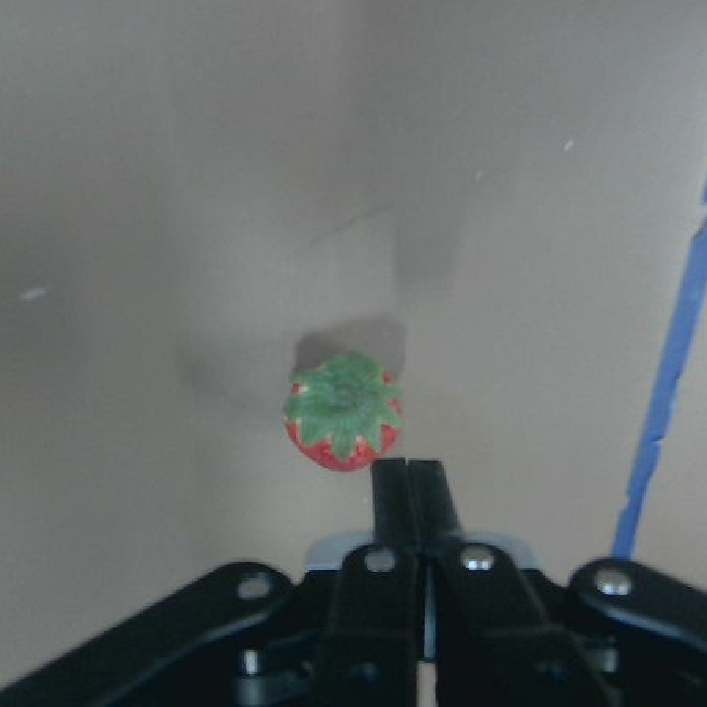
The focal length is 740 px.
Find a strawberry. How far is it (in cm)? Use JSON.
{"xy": [344, 414], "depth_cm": 20.3}
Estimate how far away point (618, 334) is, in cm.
22.9
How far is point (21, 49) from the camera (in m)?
0.156
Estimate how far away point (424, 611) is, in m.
0.118
